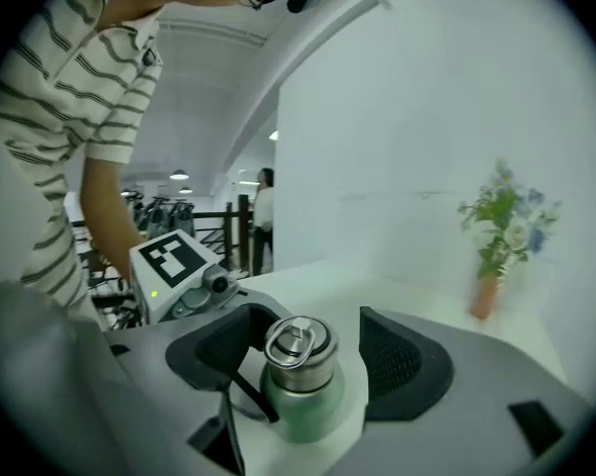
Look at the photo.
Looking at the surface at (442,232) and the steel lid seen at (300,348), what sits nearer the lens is the steel lid seen at (300,348).
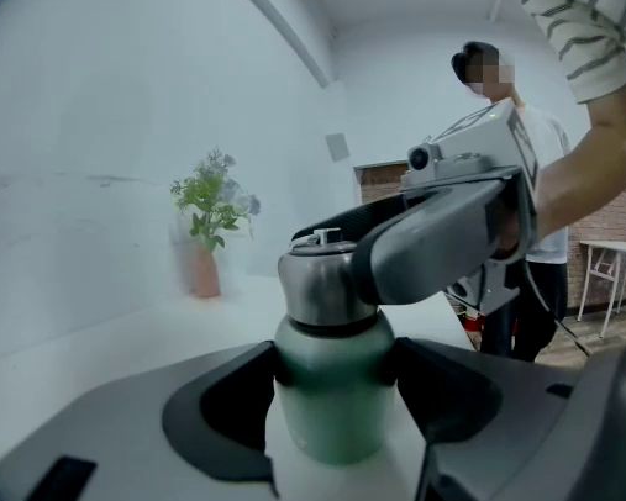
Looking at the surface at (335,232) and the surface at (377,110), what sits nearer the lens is the surface at (335,232).
